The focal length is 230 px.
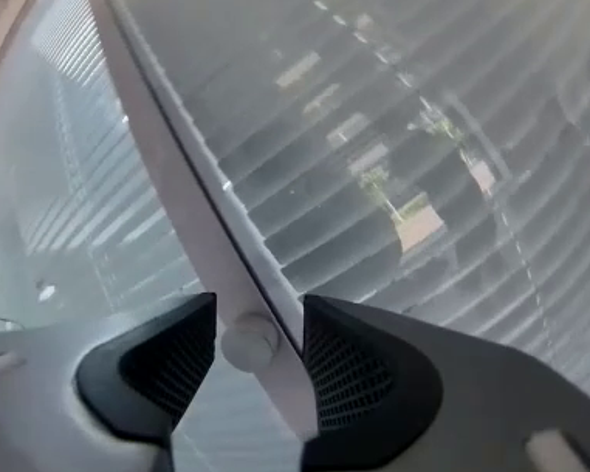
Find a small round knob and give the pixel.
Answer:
(250, 341)

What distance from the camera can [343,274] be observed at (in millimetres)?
138

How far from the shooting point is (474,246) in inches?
4.74

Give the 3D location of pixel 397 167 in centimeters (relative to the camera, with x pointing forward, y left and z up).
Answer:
(12.5, -5.9, 3.7)

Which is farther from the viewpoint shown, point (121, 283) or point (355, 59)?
point (121, 283)

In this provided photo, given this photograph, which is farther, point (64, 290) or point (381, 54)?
point (64, 290)

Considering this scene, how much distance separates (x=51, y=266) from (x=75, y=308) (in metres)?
0.072

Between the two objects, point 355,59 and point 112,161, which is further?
point 112,161

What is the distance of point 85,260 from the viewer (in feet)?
0.644

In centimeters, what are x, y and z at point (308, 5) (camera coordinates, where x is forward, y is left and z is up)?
(11.7, -1.6, 15.9)

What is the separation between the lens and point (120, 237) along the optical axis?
0.591ft

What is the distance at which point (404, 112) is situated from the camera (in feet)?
0.392

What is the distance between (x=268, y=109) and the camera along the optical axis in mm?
134

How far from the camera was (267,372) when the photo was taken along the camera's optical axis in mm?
128

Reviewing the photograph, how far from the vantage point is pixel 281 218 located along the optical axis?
0.464 feet

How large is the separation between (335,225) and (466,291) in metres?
0.087

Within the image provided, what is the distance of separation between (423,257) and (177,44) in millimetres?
241

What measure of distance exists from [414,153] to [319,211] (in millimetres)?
63
